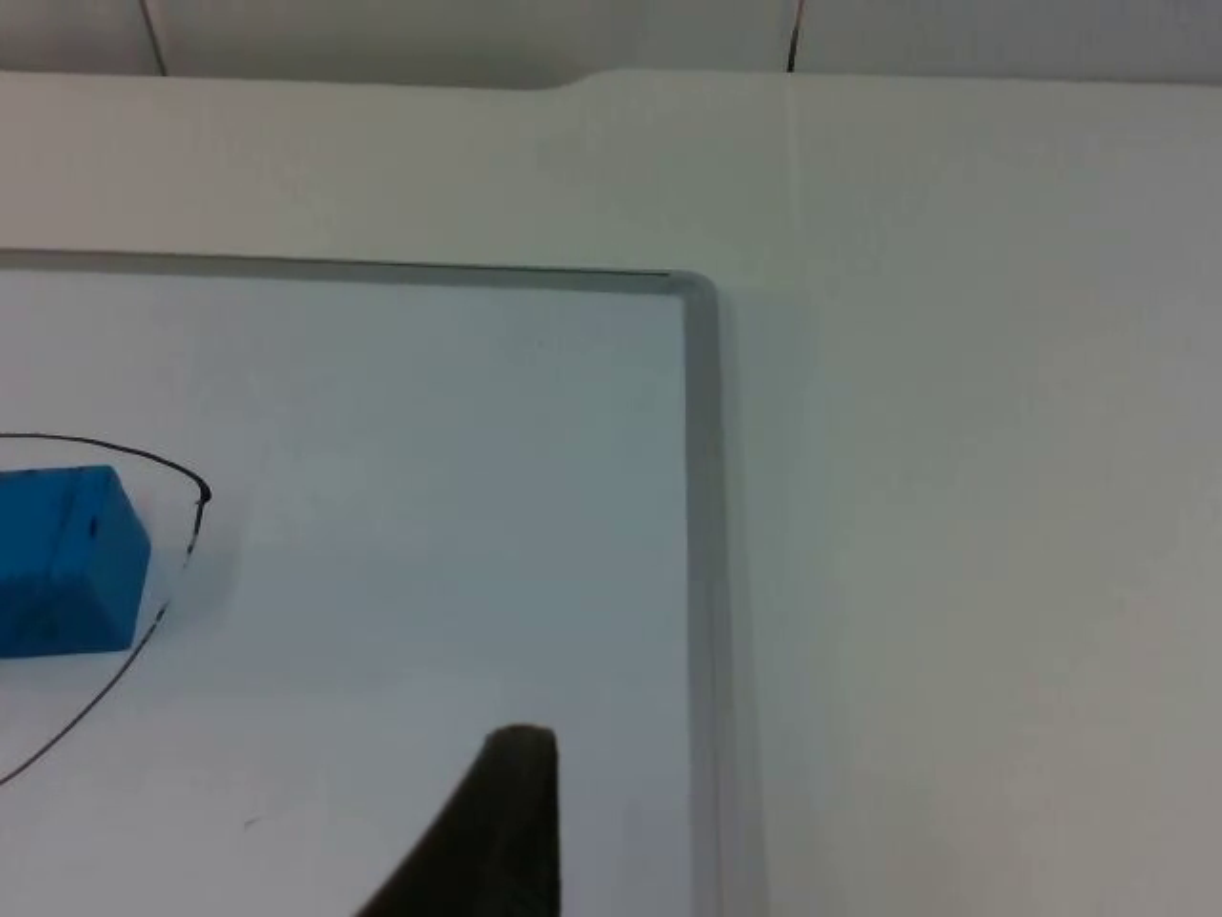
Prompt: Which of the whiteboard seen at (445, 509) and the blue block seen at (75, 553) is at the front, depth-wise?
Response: blue block

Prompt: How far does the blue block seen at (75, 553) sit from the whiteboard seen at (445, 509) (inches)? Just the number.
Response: 5.4

